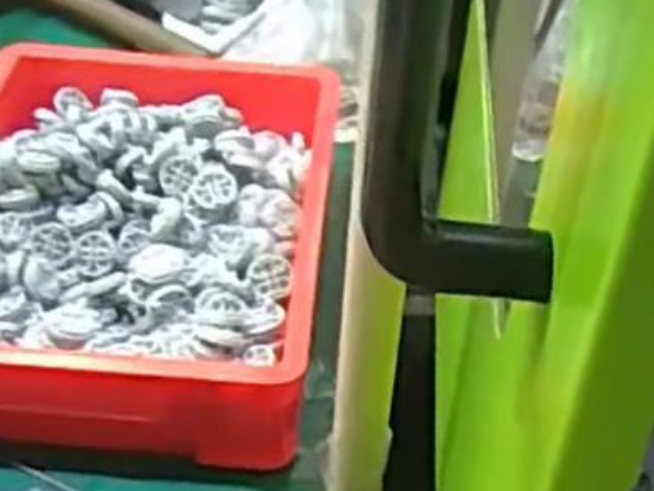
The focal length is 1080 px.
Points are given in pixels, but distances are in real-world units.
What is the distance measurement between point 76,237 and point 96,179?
5.3 centimetres

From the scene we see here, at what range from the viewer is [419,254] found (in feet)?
1.023

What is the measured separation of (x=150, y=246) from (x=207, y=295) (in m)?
0.061

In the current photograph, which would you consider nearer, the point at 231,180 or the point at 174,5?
the point at 231,180

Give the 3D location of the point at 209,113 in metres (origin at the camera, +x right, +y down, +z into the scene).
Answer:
(-0.088, -0.098, 0.807)

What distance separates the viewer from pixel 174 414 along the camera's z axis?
1.984ft

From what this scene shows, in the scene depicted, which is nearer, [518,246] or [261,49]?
[518,246]

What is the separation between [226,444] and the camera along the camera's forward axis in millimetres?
636

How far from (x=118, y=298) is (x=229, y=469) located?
13.5cm

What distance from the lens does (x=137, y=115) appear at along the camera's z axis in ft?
2.597

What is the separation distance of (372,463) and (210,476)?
11.3cm

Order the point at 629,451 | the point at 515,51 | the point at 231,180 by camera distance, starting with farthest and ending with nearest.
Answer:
the point at 231,180, the point at 515,51, the point at 629,451

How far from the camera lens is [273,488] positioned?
632 millimetres

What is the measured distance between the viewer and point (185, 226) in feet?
2.387

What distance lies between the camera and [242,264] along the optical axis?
0.681 m

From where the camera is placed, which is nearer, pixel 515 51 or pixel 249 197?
pixel 515 51

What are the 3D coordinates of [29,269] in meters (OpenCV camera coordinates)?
(-0.202, 0.017, 0.731)

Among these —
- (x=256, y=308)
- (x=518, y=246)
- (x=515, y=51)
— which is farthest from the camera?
(x=256, y=308)

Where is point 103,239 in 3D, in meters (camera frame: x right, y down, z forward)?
(-0.153, -0.004, 0.736)

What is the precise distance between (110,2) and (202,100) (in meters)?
0.301

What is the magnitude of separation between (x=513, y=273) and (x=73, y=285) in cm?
46.1

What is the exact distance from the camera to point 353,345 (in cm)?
56.1

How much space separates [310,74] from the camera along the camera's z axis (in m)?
0.839
